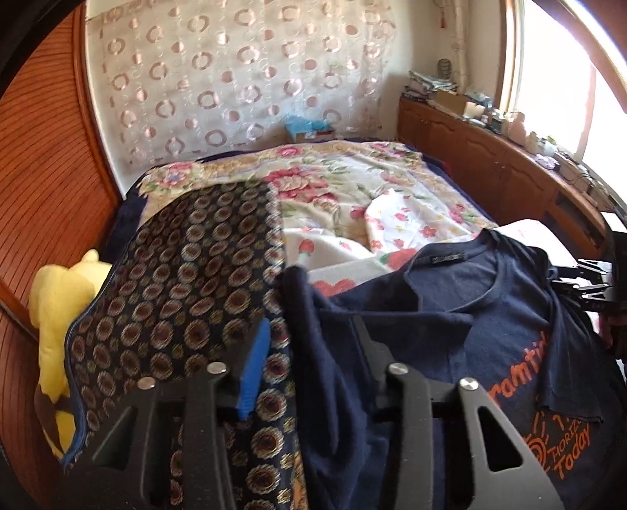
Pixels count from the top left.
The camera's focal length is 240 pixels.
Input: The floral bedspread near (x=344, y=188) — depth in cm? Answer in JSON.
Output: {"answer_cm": 85.0}
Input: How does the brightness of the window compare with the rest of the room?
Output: The window is very bright and washed out, while the rest of the room is dimmer.
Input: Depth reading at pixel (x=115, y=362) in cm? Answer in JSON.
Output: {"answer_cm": 10.5}
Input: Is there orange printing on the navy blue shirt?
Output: Yes, there is.
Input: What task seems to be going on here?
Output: Clothing on a bed seems to be getting handled with grippers, perhaps to fold or tidy it.
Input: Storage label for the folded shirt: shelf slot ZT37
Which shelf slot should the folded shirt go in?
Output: The folded shirt should go in shelf slot ZT37.
